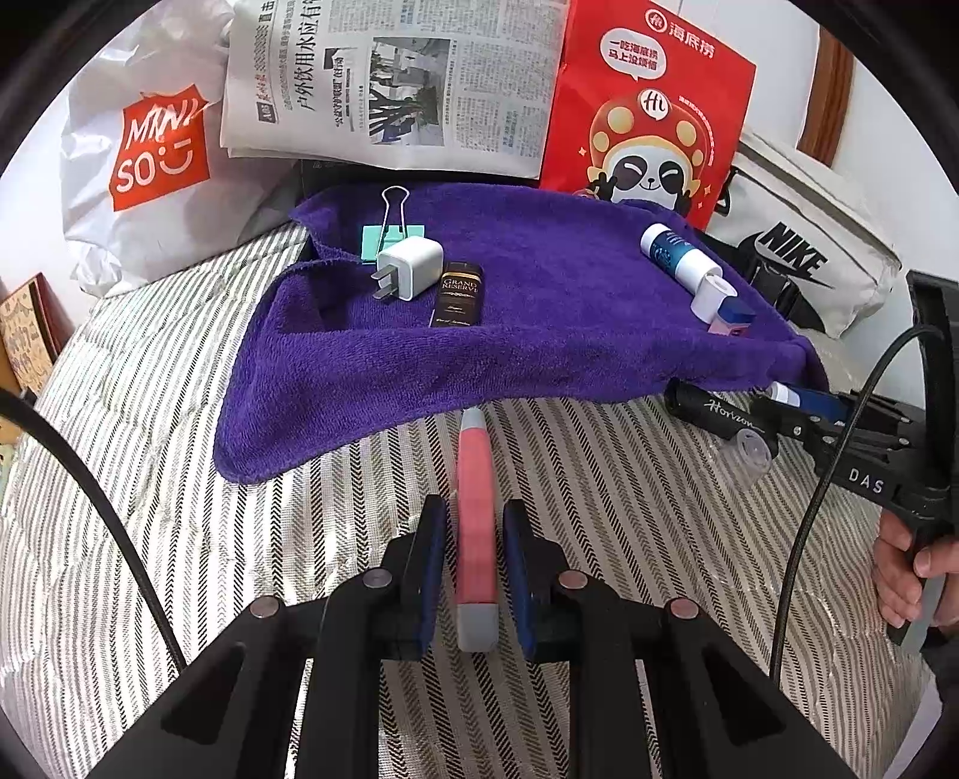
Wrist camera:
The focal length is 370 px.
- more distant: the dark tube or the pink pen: The dark tube.
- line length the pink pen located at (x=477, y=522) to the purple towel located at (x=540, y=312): 13cm.
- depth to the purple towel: 20cm.
